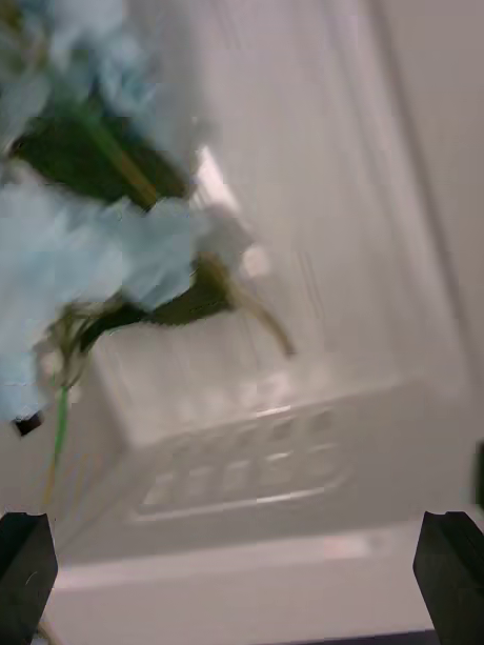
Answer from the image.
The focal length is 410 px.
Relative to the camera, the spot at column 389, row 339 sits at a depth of 10.6in.
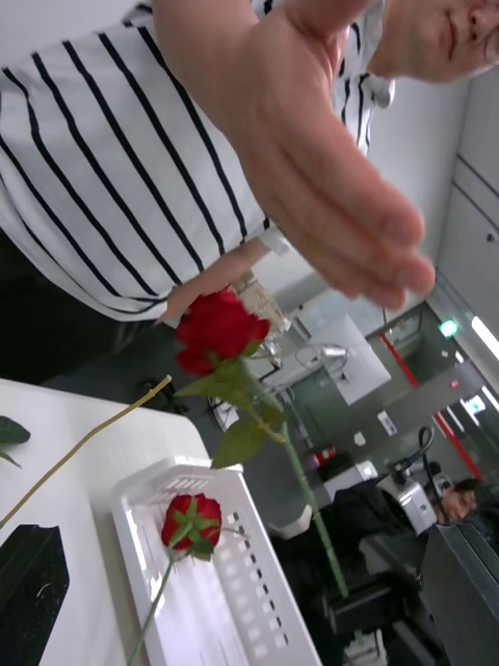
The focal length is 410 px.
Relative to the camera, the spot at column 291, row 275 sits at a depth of 138.3in.
